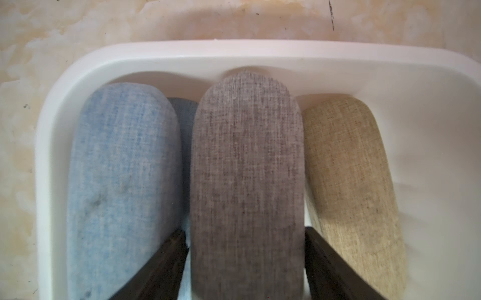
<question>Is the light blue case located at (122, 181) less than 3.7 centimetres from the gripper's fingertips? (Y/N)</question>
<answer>N</answer>
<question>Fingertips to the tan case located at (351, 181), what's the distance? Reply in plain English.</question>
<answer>The gap from the gripper tips to the tan case located at (351, 181) is around 8.7 centimetres.</answer>
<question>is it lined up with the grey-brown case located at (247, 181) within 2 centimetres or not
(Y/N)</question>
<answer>N</answer>
